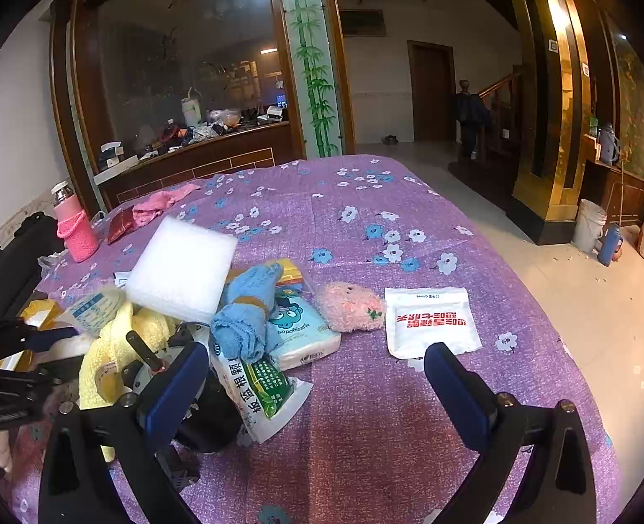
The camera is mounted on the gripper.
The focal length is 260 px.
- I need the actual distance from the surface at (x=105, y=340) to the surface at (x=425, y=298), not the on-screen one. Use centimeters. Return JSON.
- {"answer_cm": 25.5}
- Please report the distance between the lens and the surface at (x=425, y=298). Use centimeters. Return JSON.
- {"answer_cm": 21.0}
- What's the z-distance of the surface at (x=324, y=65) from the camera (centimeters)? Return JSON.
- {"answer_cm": 100.6}
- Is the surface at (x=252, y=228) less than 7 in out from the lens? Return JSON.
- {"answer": false}
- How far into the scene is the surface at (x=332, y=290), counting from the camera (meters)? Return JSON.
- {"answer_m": 0.193}
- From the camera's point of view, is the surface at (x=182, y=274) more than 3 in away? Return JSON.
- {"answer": true}
